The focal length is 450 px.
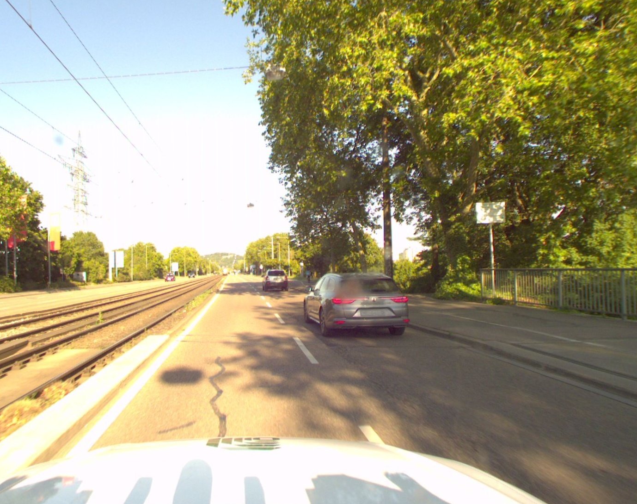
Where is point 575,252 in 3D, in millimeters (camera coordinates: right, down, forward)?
(8207, 49, 16681)

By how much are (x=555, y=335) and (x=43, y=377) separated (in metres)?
9.57

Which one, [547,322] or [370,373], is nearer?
[370,373]

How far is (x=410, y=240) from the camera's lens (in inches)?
2224

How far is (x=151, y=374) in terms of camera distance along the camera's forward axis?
249 inches

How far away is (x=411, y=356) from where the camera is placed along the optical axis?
8271 millimetres

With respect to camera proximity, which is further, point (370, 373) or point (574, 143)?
point (574, 143)

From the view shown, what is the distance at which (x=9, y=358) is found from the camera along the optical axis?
8096mm

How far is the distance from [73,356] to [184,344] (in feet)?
7.57

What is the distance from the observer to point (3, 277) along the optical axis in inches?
1777

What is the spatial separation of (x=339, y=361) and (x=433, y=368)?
1.47 meters

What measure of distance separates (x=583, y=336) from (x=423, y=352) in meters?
3.16

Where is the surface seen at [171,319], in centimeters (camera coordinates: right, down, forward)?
(-535, 237, 1534)

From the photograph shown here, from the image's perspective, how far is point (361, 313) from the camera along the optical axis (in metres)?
9.15

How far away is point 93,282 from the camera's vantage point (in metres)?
62.4

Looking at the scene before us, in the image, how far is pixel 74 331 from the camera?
1154cm

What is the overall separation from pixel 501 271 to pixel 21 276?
53.9 meters

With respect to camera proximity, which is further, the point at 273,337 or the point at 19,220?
the point at 19,220

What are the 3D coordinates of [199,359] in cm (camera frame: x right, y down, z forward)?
(-214, 187, 761)

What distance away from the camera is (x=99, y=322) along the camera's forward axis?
13645mm

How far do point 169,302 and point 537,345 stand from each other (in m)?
20.0

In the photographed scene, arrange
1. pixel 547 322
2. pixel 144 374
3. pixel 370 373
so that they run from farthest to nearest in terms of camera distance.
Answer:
pixel 547 322 > pixel 370 373 > pixel 144 374

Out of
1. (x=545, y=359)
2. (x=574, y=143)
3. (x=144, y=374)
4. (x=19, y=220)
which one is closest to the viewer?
(x=144, y=374)
